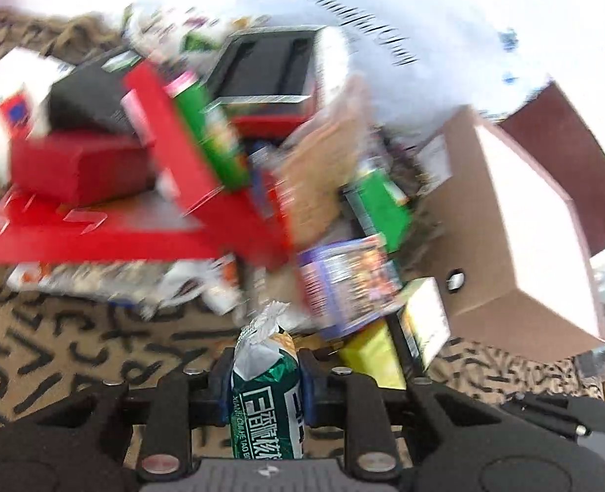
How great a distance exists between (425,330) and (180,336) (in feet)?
0.676

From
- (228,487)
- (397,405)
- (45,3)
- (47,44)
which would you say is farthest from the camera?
(45,3)

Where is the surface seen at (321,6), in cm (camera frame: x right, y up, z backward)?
(2.7, 25.5, -32.9)

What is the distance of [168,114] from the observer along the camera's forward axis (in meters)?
0.171

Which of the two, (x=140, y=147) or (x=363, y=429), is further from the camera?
(x=140, y=147)

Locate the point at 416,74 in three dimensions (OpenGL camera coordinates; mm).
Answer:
(139, 205, -388)

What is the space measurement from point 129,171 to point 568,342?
1.650 ft

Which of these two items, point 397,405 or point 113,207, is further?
point 113,207

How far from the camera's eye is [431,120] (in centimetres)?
44.1

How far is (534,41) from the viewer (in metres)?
0.344

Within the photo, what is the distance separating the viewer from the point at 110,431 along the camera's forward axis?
64mm

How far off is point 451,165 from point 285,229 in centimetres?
29.5

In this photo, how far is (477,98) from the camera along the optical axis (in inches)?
15.79

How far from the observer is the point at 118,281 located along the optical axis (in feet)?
0.582

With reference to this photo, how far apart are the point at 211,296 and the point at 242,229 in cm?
5.3

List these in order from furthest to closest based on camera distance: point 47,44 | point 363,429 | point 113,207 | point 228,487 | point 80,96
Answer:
point 47,44 > point 80,96 > point 113,207 > point 363,429 > point 228,487

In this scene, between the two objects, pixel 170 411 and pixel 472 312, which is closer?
pixel 170 411

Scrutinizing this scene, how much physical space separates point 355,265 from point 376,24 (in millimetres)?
275

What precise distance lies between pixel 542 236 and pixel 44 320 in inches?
19.06

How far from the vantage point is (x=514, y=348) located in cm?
40.0

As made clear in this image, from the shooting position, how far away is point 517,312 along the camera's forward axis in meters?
0.310

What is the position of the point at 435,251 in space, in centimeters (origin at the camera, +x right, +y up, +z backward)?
(14.9, -0.5, -38.9)

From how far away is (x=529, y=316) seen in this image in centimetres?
31.1
